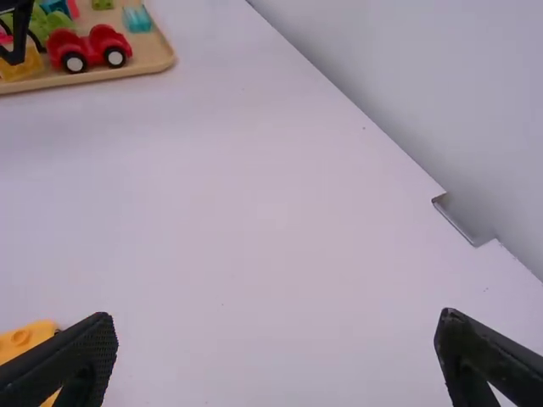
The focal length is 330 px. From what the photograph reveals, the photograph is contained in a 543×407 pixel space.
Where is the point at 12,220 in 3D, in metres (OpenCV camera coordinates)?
(-0.220, 0.011, 0.278)

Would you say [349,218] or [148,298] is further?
[349,218]

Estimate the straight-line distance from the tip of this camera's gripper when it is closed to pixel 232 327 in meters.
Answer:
0.163

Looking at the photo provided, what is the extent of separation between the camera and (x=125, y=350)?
0.226 m

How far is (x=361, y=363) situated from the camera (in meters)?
0.241

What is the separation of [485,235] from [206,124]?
1.061ft

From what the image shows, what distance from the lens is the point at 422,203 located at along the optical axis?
351 mm

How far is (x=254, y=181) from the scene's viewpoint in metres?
0.340

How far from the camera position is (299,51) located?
1.869ft

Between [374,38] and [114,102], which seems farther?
[374,38]

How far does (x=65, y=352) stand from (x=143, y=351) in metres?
0.174

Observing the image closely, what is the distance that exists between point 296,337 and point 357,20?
406 mm

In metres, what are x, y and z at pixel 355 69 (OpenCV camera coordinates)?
(0.117, -0.194, 0.466)

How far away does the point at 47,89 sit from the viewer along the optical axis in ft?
1.283

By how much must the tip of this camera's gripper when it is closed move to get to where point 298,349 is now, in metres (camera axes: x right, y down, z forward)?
(0.018, 0.069, 0.146)

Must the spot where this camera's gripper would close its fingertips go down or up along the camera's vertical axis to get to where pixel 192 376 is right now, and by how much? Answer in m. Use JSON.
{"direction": "down", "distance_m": 0.079}

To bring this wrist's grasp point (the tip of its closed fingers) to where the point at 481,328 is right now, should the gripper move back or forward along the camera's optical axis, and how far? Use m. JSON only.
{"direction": "back", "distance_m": 0.018}

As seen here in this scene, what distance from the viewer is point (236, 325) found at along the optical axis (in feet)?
0.809

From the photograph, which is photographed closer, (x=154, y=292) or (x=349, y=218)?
(x=154, y=292)

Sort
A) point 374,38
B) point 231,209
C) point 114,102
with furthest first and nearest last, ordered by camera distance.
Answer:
point 374,38 > point 114,102 > point 231,209

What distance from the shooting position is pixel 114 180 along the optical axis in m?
0.318

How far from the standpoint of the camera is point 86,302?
0.244 meters

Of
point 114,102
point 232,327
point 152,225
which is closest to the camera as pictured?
point 232,327

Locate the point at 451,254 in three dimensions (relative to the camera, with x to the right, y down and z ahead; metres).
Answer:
(0.170, 0.045, 0.313)

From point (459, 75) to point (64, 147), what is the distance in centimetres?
41.2

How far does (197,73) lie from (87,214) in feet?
0.844

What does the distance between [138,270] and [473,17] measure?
1.245ft
